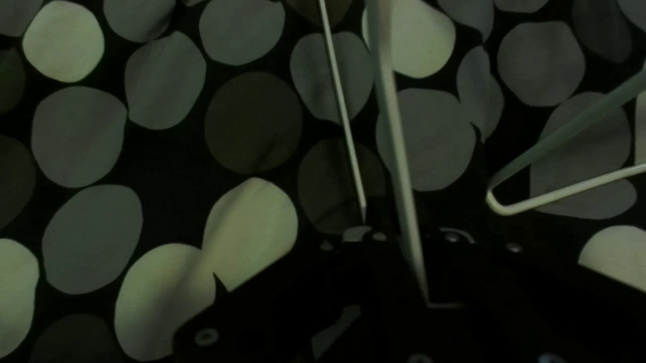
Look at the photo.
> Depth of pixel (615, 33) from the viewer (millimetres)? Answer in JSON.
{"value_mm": 230}
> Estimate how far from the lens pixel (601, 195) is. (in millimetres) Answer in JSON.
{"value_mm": 218}
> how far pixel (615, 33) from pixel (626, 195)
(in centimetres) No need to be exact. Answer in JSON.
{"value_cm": 10}
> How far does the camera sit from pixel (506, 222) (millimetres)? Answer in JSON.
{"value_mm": 208}
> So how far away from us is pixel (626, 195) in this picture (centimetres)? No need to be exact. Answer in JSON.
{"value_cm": 22}
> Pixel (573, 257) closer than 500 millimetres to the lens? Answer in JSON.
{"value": true}
